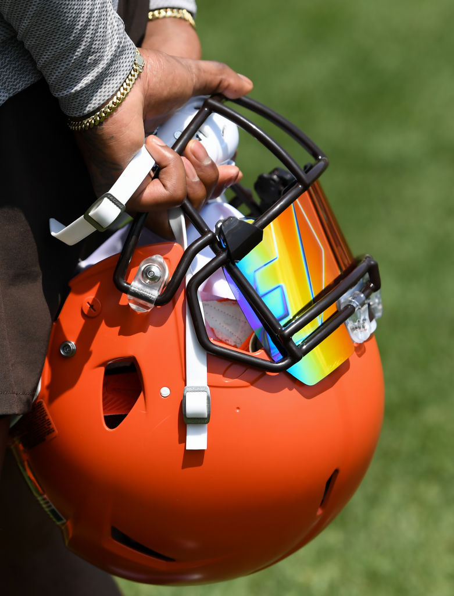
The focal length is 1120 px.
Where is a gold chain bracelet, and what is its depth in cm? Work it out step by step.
Position in the image: (112, 101)
Edge pixels: (78, 131), (145, 60)
Span in the image = √((145 - 78)² + (131 - 60)²) = 98 px
Actual span ≈ 7.2 cm
Distance from the camera = focal length · actual span / span in the image = 1120 · 7.2 / 98 = 82.3 cm
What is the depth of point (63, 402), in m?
0.89
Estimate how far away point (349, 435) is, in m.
0.92
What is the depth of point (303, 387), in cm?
89.3
